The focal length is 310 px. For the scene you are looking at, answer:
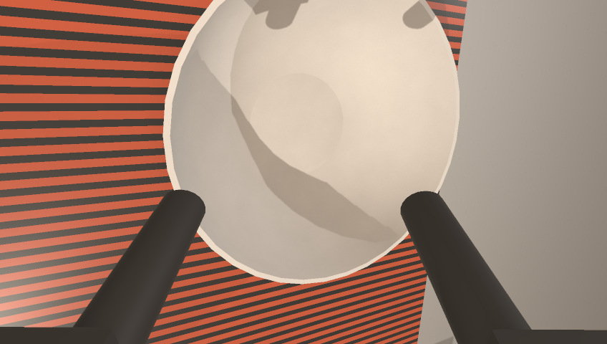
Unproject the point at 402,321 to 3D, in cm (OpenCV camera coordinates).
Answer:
(10.8, 16.3, 34.2)

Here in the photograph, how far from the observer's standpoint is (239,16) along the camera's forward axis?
165mm

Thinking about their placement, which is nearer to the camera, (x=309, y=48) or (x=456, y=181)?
(x=309, y=48)

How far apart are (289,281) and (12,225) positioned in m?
0.163

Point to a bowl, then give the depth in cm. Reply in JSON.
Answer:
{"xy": [310, 129], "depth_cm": 23.5}

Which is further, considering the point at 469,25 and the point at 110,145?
the point at 469,25

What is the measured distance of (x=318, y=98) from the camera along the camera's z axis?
23.1 cm

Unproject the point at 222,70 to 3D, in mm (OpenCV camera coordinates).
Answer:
(-48, -60, 184)

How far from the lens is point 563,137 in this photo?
4.984 ft

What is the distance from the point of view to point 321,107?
23.4 cm

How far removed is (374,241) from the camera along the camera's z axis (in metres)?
0.222

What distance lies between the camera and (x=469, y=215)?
4.539 ft

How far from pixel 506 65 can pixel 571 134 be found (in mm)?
640

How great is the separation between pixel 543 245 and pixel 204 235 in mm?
2084

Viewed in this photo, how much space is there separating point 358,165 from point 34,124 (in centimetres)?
21.0

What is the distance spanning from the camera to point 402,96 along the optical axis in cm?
23.0

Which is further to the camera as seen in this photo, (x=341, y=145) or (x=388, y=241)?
(x=341, y=145)

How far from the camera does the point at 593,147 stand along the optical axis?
5.404 feet
